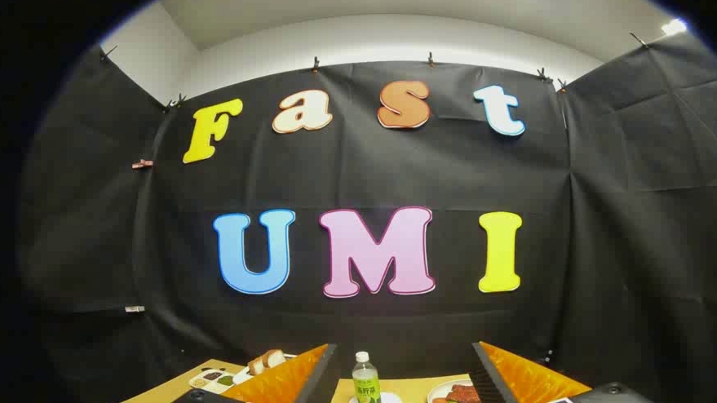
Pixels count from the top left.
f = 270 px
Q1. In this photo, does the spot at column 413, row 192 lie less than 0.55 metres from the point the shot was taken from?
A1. no

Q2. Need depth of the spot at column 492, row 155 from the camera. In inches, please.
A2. around 33.8 inches

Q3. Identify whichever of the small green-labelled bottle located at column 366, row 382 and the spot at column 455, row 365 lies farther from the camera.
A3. the spot at column 455, row 365

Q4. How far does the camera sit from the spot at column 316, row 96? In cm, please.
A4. around 97.7 centimetres

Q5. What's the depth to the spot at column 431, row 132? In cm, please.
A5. around 89.5 centimetres

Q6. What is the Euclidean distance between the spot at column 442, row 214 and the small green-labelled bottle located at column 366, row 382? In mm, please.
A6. around 608 millimetres

